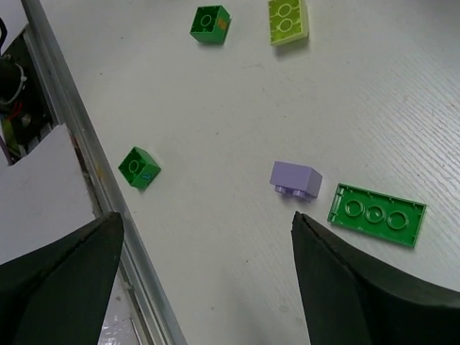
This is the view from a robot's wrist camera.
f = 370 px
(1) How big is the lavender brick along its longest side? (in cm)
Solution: 4.2 cm
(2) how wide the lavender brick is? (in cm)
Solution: 2.4 cm
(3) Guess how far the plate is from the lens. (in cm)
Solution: 27.4 cm
